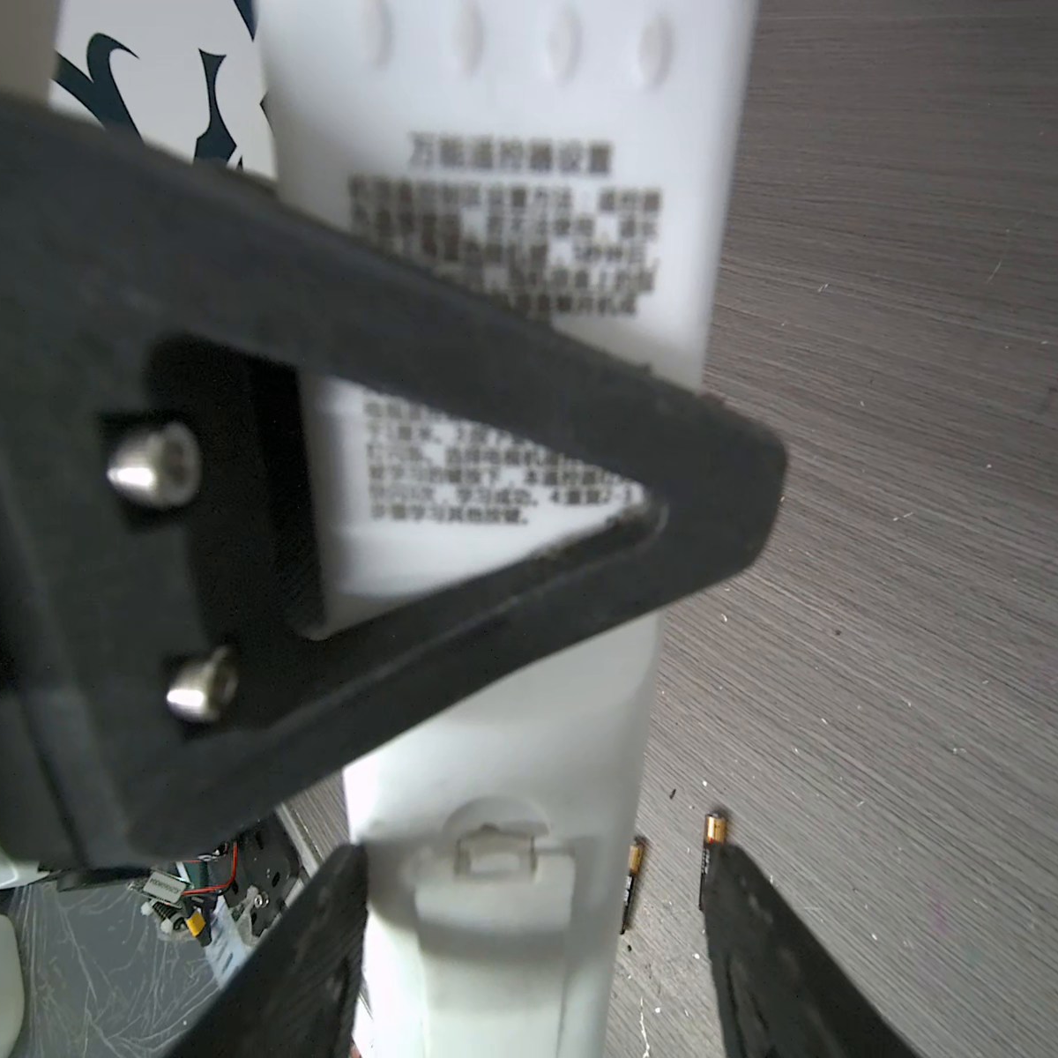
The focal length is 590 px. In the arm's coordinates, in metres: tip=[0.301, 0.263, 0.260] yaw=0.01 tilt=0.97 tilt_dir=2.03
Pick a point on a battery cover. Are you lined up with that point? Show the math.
Battery cover: at (494, 926)
Spot straight below the gripper: (536, 873)
Error right in the image ≈ -0.007 m
Error up in the image ≈ -0.007 m
Image right, in the arm's axes = (cos(yaw), sin(yaw)) = (cos(0.01), sin(0.01)) = (1.000, 0.010)
Image up, in the arm's axes = (-sin(yaw), cos(yaw)) = (-0.010, 1.000)
Move = error right · image right + error up · image up = -0.007 · (1.000, 0.010) + (-0.007) · (-0.010, 1.000) = (-0.007, -0.007) m
Goal = tip + move = (0.301, 0.263) + (-0.007, -0.007) = (0.294, 0.256) m
Length of the move = √((-0.007)² + (-0.007)²) = 0.010 m
Lined up (within 0.02 m)? 0.010 < 0.02, so yes
